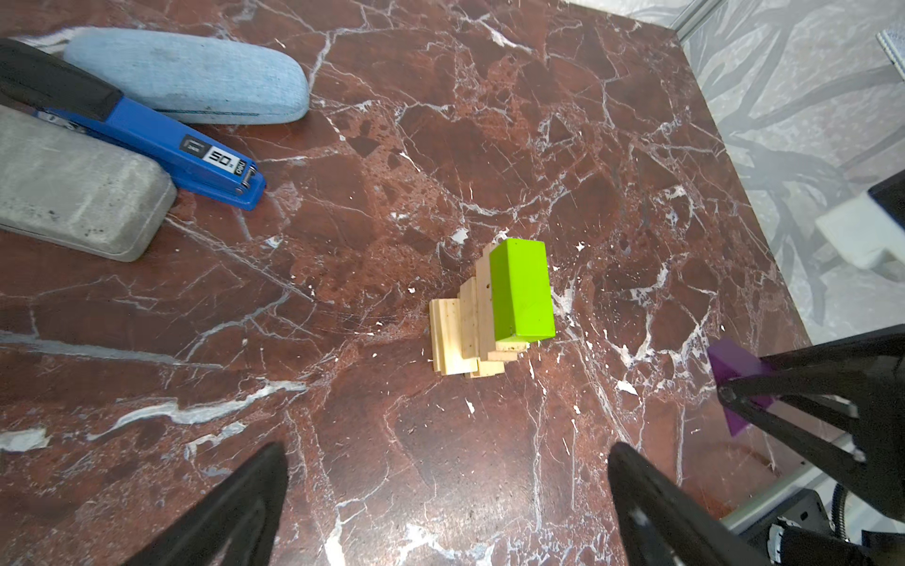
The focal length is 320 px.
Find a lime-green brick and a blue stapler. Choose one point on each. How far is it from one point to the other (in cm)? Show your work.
Lime-green brick: pixel (520, 276), depth ≈ 20.5 cm
Blue stapler: pixel (73, 99), depth ≈ 20.2 cm
Offset across the image ≈ 30.4 cm
Depth offset = 20.5 − 20.2 = 0.3 cm
Distance = √(offset across the image² + depth offset²) = √(30.4² + 0.3²) = 30.4 cm
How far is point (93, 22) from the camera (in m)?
0.268
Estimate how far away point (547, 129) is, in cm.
42.5
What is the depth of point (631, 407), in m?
0.351
